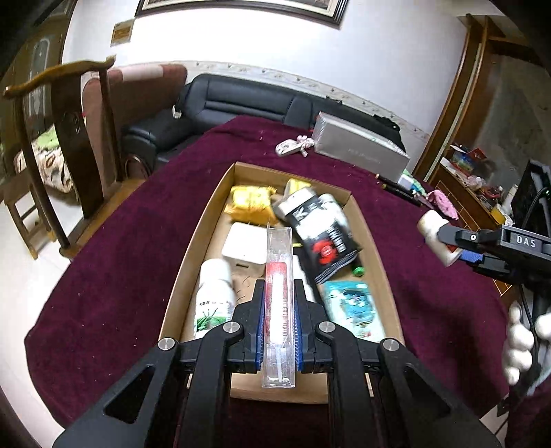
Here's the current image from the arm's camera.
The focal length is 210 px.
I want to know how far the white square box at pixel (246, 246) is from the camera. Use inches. Roughly 8.2 in
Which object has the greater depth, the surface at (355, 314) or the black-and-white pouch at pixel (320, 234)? The black-and-white pouch at pixel (320, 234)
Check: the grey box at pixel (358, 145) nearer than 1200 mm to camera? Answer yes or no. Yes
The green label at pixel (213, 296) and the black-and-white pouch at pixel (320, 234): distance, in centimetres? Roughly 13.9 cm
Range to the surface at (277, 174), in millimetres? Roughly 320 mm
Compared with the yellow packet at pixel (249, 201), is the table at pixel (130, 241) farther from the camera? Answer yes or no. No
